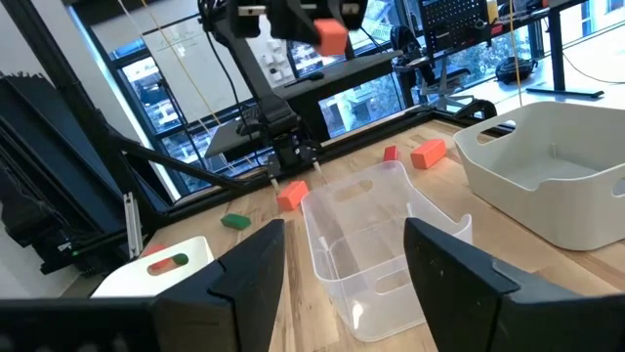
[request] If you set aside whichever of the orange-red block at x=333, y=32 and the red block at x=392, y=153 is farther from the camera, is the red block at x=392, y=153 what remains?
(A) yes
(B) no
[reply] B
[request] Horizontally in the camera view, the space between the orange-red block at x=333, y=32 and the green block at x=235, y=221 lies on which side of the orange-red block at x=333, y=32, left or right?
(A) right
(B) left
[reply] B
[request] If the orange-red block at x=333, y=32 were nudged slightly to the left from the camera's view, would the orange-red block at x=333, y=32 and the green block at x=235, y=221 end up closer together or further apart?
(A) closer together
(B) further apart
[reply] A
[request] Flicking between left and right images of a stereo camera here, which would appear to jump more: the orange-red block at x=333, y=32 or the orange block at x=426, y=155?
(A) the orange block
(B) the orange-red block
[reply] B
